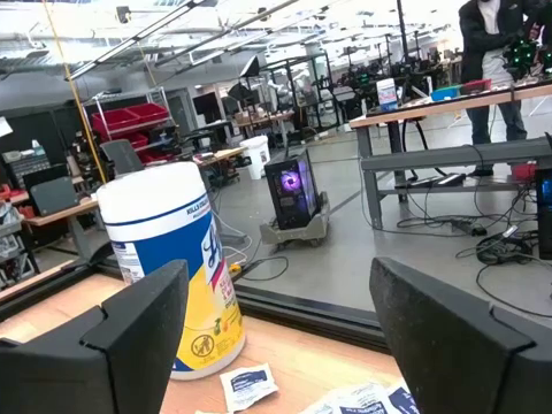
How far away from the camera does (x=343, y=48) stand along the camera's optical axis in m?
5.00

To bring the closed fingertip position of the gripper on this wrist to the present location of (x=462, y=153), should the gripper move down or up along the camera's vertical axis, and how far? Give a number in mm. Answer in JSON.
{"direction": "up", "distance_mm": 309}

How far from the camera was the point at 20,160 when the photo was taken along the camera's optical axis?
9.765 feet

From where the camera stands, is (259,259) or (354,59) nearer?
(259,259)

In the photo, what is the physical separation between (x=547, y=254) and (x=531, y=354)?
243.0cm

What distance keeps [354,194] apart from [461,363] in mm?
3553

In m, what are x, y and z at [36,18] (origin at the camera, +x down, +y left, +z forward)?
(-1.790, 2.277, 3.319)

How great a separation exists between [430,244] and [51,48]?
382.5cm

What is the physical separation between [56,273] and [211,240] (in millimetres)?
581

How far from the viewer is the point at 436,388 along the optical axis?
79mm

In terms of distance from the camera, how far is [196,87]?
4.73 m

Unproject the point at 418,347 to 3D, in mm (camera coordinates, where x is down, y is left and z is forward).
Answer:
(31, -31, 85)

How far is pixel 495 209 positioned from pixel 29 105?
168.67 inches

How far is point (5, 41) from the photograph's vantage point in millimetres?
3225

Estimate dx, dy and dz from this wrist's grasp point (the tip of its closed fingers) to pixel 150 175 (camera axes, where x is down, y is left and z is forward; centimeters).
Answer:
(-4.8, 11.8, 22.8)

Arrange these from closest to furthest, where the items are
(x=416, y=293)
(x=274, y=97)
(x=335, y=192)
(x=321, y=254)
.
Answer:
(x=416, y=293), (x=321, y=254), (x=335, y=192), (x=274, y=97)

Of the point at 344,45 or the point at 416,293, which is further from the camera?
the point at 344,45

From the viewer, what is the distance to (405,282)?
90 mm

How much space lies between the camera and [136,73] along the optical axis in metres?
4.40

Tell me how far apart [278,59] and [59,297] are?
494.3 cm

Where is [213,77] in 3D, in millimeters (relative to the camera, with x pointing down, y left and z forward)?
(-1709, 835, 4870)

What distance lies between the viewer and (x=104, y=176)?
300.5 centimetres

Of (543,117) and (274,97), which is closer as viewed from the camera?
(543,117)

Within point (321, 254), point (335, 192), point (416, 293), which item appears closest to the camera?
point (416, 293)

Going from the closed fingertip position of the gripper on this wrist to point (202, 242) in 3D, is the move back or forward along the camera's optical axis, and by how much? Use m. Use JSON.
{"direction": "forward", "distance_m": 0.245}

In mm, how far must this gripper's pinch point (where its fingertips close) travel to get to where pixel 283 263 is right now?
2424

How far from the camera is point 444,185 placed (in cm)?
260.1
